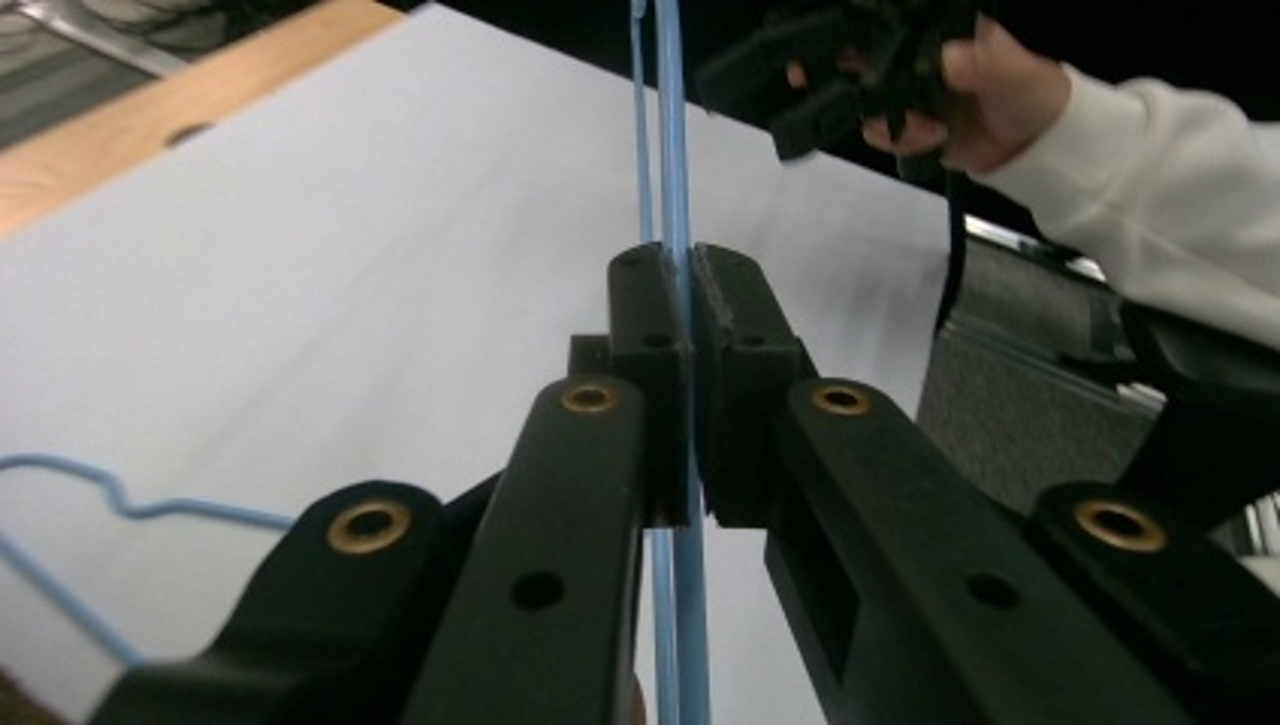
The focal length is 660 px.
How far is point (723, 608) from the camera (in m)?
0.290
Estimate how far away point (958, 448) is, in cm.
118.1
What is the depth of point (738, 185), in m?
0.493
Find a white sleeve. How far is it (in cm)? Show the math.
Position in the image: (1145, 182)
Edge pixels: (1117, 292), (1184, 91)
Apparent size = √((1184 − 1117)² + (292 − 91)²) = 212 px
Actual size ≈ 10.8 cm
Distance = focal length × actual size / apparent size = 660 × 10.8 / 212 = 33.6 cm
